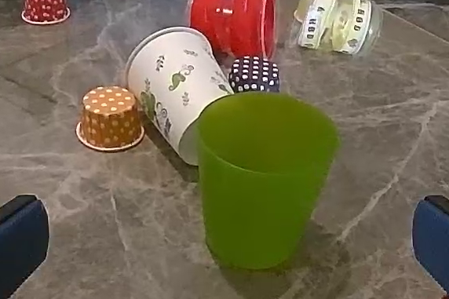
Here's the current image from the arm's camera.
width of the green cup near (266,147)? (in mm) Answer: Roughly 64 mm.
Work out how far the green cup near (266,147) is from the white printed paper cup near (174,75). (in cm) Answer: Roughly 9.8 cm.
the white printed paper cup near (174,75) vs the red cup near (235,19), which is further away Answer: The red cup.
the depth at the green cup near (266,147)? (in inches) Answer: Roughly 12.8 in.
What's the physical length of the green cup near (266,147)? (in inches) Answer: Roughly 3.9 in.
